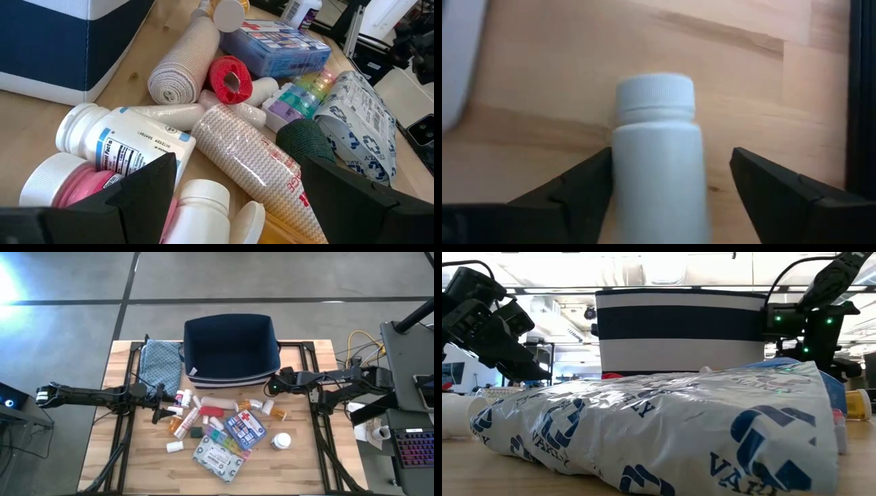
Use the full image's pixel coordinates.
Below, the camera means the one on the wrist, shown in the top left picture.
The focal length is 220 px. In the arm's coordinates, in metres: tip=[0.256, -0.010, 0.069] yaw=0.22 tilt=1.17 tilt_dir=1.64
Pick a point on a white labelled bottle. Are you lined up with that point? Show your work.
White labelled bottle: at (126, 142)
Going straight down, the gripper lands at: (208, 205)
Offset right in the image ~ -0.061 m
Offset up in the image ~ 0.027 m
Image right, in the arm's axes = (cos(yaw), sin(yaw)) = (cos(0.22), sin(0.22)) = (0.976, 0.218)
Image up, in the arm's axes = (-sin(yaw), cos(yaw)) = (-0.218, 0.976)
Move = offset right * image right + offset up * image up = -0.061 * (0.976, 0.218) + 0.027 * (-0.218, 0.976) = (-0.065, 0.013) m
New position = tip + move = (0.256, -0.010) + (-0.065, 0.013) = (0.191, 0.003) m
Distance to move = sqrt((-0.065)**2 + 0.013**2) = 0.066 m
Lined up (within 0.02 m)? 0.066 >= 0.02, so no
